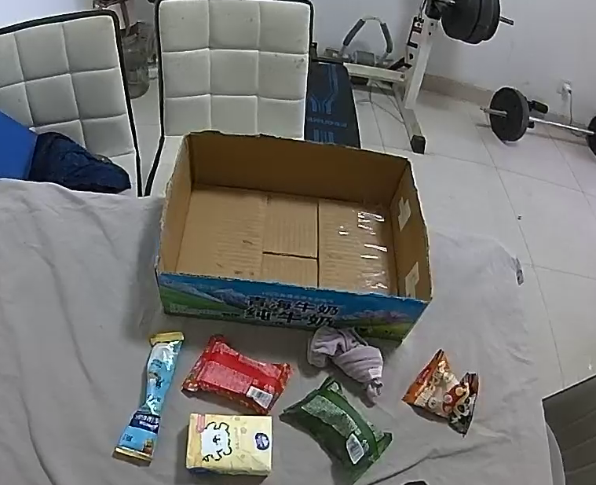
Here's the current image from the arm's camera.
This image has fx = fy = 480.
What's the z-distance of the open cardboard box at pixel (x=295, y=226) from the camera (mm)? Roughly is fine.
About 611mm from the camera.
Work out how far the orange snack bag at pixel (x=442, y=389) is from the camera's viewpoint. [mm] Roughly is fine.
Close to 495mm.
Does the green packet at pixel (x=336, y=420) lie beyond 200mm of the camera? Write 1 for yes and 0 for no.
1
